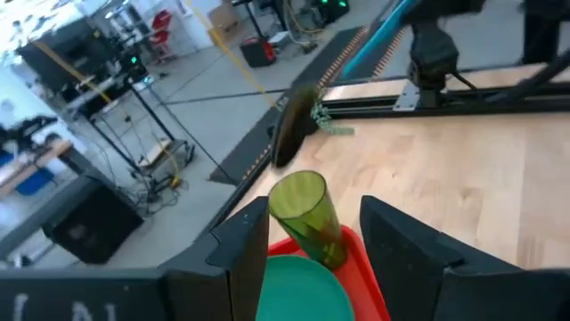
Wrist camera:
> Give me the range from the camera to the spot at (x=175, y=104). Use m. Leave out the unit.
4.479
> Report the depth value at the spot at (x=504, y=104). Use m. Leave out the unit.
0.555
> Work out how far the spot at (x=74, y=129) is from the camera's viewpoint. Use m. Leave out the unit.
2.638
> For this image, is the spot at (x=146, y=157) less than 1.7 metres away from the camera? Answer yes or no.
no
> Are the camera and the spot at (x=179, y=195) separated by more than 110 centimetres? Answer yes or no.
yes
